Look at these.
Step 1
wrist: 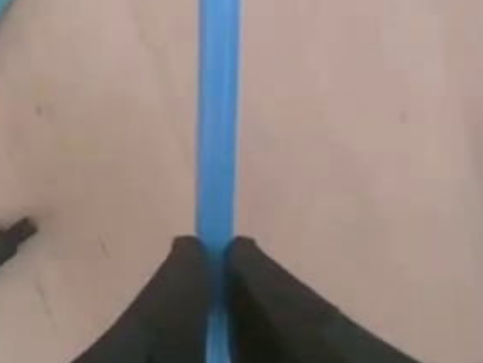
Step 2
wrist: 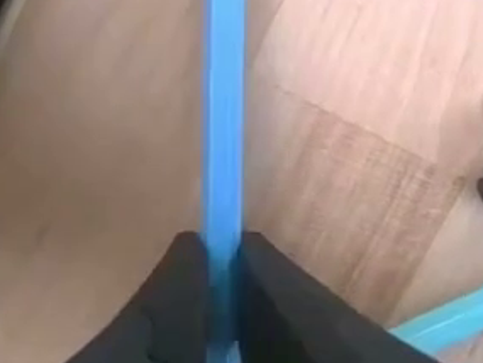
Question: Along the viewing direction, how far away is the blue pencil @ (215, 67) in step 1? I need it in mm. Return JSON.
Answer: {"result_mm": 99}

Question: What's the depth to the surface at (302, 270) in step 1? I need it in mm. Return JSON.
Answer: {"result_mm": 189}

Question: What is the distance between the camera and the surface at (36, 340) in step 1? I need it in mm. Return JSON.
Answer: {"result_mm": 170}

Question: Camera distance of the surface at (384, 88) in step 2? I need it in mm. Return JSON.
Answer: {"result_mm": 107}

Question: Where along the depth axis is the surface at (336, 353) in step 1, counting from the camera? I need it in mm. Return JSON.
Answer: {"result_mm": 66}

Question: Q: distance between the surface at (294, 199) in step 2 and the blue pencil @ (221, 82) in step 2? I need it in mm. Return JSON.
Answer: {"result_mm": 26}

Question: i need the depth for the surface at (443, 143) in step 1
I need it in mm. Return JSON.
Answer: {"result_mm": 196}

